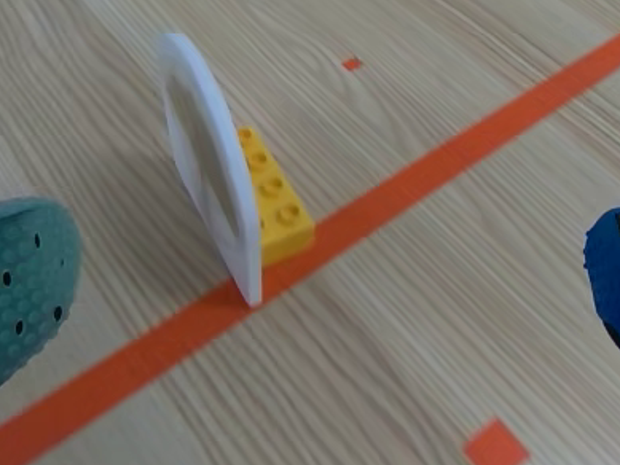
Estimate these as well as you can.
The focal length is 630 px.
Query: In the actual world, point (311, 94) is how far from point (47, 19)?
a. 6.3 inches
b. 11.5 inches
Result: a. 6.3 inches
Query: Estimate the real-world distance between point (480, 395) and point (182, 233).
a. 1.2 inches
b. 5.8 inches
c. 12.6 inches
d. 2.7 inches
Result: b. 5.8 inches
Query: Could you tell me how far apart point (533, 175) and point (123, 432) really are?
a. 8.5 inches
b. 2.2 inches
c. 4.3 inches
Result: a. 8.5 inches
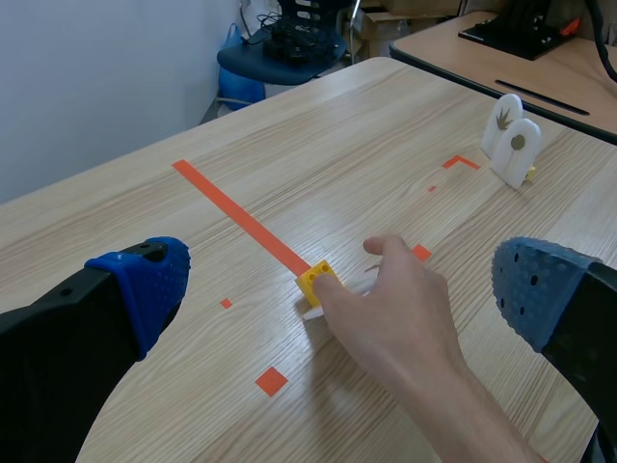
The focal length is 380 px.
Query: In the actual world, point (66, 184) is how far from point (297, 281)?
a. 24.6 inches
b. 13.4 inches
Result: b. 13.4 inches
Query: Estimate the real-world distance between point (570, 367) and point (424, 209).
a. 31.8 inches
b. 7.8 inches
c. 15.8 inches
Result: c. 15.8 inches
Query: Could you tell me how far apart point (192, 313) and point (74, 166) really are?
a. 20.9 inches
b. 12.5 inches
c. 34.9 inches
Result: c. 34.9 inches
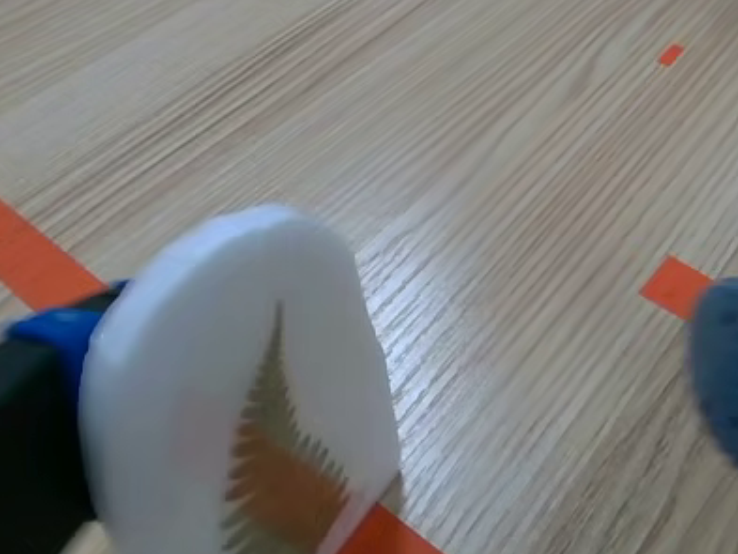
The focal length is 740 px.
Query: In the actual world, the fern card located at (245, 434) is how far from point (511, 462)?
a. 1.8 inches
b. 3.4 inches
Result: b. 3.4 inches
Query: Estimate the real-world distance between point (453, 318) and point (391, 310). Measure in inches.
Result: 0.7 inches
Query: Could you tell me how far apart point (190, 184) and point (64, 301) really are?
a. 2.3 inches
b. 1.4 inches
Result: a. 2.3 inches
